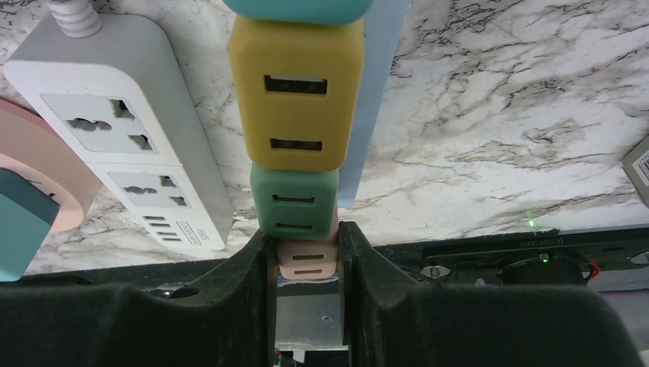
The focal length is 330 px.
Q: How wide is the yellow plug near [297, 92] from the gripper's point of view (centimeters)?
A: 2.5 centimeters.
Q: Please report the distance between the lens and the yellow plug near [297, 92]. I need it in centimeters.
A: 6.9 centimeters.
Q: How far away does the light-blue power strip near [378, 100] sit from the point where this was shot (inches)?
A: 5.0 inches.
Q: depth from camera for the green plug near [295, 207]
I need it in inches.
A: 4.0 inches.
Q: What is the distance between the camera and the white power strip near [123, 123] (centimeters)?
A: 13.5 centimeters.
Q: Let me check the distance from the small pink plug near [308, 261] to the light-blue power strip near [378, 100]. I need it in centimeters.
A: 6.8 centimeters.
